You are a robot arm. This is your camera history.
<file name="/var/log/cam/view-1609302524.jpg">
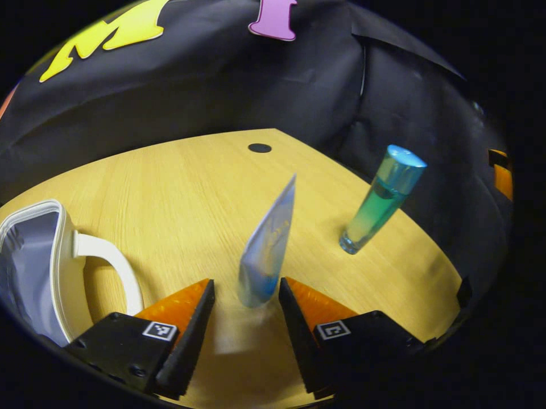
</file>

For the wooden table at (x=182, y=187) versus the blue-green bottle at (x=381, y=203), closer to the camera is the blue-green bottle.
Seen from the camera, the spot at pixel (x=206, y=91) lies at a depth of 31.9 centimeters.
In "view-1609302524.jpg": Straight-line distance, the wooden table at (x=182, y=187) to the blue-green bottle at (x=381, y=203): 25.8 centimeters.
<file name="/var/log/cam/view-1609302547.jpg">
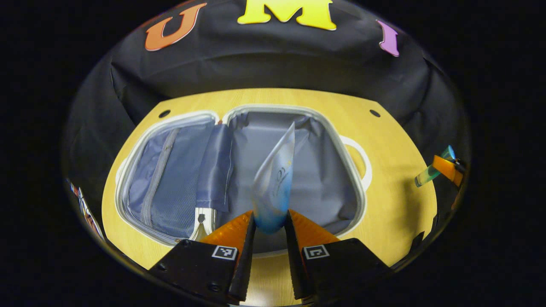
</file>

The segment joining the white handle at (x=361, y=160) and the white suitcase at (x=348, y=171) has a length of 11.7 centimeters.
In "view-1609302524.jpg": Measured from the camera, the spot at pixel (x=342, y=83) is 43.3 centimeters away.
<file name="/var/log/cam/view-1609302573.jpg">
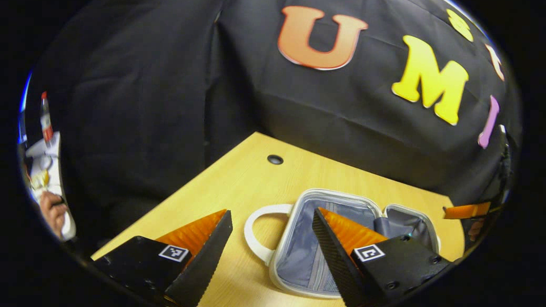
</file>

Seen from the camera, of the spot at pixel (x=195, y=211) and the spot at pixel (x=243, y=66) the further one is the spot at pixel (x=243, y=66).
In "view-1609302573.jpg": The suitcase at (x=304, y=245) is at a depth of 22.9 centimeters.
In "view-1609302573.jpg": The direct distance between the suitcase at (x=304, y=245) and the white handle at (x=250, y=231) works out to 8.9 centimeters.
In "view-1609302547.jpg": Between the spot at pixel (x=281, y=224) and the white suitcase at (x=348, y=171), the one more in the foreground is the spot at pixel (x=281, y=224).
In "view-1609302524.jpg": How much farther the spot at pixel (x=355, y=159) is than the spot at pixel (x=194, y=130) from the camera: 26.3 centimeters.
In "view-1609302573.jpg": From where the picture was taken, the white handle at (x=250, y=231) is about 23.4 centimeters away.
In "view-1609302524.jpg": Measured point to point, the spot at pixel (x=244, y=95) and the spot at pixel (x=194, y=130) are 16.2 centimeters apart.
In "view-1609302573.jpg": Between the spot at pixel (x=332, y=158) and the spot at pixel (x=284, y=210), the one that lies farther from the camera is the spot at pixel (x=332, y=158).
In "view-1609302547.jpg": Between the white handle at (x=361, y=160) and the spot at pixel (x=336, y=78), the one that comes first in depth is the white handle at (x=361, y=160).
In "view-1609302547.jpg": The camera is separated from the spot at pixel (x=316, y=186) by 21.0 centimeters.
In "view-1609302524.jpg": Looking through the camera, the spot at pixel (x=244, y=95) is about 37.6 centimeters away.
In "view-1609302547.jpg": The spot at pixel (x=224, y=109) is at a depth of 35.9 centimeters.
